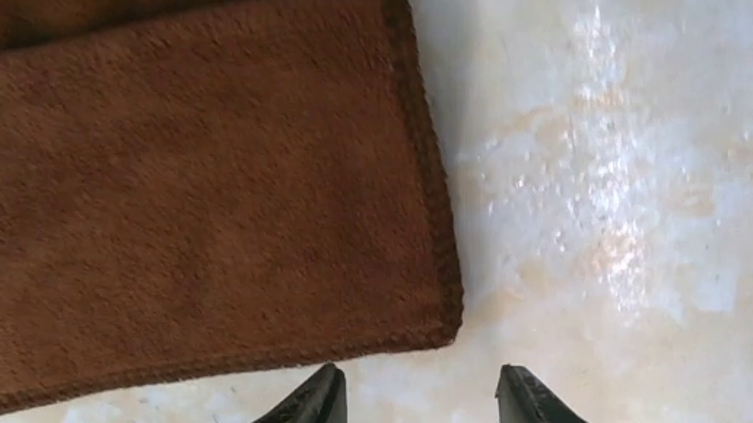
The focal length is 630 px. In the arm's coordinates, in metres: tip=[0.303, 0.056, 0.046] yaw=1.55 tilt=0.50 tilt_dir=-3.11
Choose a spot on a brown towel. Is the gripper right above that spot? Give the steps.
Brown towel: pixel (134, 200)
Where the gripper would land: (430, 324)
Gap right in the image ≈ -0.076 m
Gap up in the image ≈ 0.034 m
Image right, in the arm's axes = (cos(yaw), sin(yaw)) = (cos(1.55), sin(1.55)) = (0.021, 1.000)
Image up, in the arm's axes = (-sin(yaw), cos(yaw)) = (-1.000, 0.021)
Move = gap right · image right + gap up · image up = -0.076 · (0.021, 1.000) + 0.034 · (-1.000, 0.021) = (-0.036, -0.075) m
New position = tip + move = (0.303, 0.056) + (-0.036, -0.075) = (0.267, -0.019) m
Length of the move = √((-0.036)² + (-0.075)²) = 0.083 m
Lined up (within 0.02 m)? 0.083 ≥ 0.02, so no
